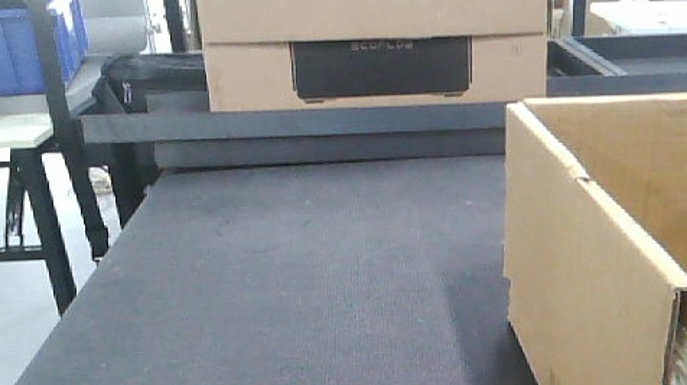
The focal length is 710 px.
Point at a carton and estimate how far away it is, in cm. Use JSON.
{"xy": [324, 20], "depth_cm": 99.8}
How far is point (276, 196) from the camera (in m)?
0.951
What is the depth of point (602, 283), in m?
0.369
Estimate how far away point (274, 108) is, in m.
1.033
